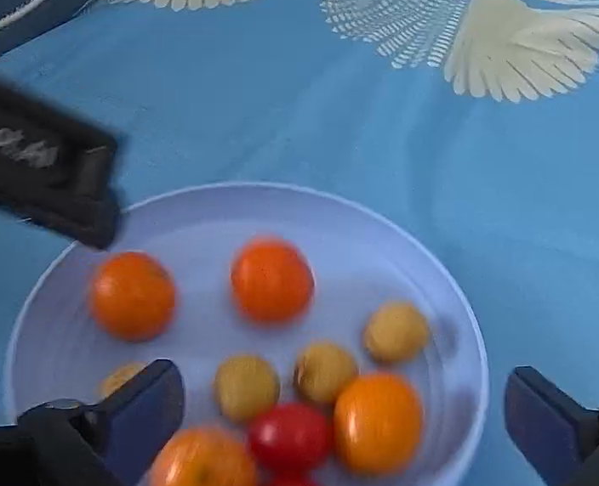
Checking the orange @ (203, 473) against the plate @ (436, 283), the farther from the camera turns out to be the plate.
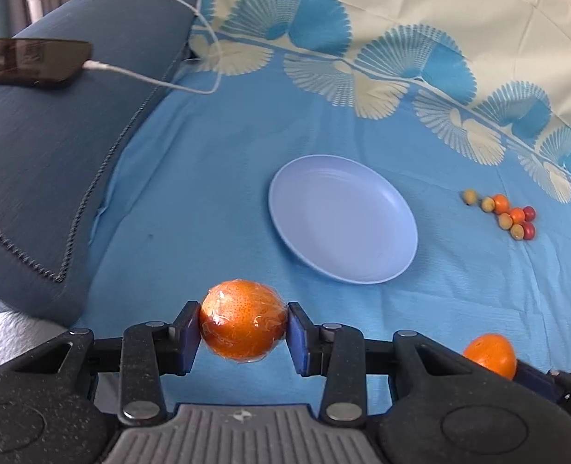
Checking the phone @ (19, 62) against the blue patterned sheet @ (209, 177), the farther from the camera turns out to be the blue patterned sheet.
